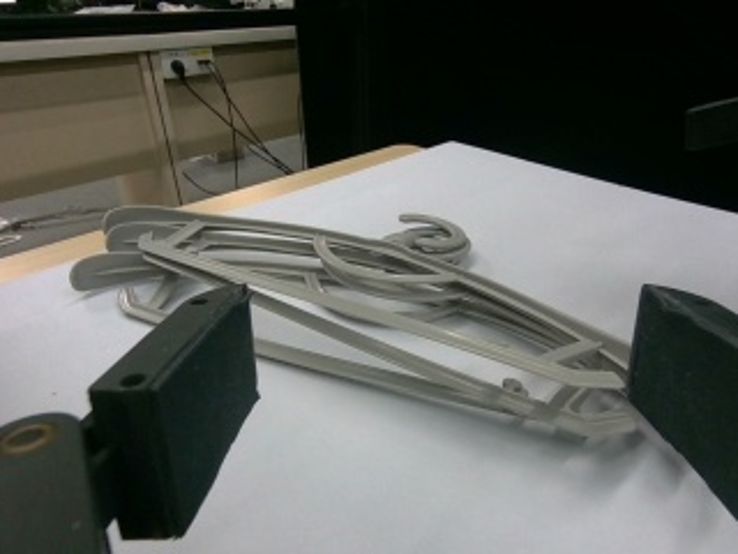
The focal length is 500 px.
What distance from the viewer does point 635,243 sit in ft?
1.428

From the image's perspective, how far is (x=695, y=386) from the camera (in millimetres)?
80

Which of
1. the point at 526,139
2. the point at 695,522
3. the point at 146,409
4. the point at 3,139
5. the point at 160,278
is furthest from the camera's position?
the point at 3,139

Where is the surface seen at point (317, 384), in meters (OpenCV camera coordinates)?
(-0.029, 0.062, 0.290)

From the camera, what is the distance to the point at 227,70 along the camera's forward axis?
1.574m

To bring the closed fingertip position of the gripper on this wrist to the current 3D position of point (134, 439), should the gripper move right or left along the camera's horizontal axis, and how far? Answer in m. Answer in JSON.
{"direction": "left", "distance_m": 0.048}

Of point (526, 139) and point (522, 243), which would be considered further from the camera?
point (526, 139)

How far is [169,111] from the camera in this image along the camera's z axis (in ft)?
4.991

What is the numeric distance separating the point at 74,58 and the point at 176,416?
1.572 m

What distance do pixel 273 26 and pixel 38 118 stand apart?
71.1cm

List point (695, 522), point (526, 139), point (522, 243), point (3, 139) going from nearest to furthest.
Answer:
1. point (695, 522)
2. point (522, 243)
3. point (526, 139)
4. point (3, 139)

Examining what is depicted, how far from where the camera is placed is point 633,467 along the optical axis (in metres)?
0.233

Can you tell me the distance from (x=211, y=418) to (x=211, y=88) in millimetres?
1665

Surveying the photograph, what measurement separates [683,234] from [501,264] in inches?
7.55

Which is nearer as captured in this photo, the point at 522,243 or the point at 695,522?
the point at 695,522

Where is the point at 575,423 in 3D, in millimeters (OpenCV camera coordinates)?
(103, 73, 243)

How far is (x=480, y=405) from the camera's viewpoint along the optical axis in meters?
0.265

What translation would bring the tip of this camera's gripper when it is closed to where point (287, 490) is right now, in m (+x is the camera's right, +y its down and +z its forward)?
(-0.054, 0.090, 0.118)

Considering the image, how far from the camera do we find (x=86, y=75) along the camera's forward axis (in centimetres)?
136.3

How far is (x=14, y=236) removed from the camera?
6.173ft

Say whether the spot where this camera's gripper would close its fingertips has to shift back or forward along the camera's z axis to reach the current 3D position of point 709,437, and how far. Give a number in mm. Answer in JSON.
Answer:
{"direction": "back", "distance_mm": 35}

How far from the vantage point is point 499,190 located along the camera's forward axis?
547mm

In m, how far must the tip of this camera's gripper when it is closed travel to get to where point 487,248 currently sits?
0.332

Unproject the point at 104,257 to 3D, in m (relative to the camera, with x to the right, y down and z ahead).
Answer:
(-0.187, -0.014, 0.367)

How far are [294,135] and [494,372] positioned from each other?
1643 millimetres

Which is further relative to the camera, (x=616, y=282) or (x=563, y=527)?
(x=616, y=282)

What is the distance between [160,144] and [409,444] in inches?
60.23
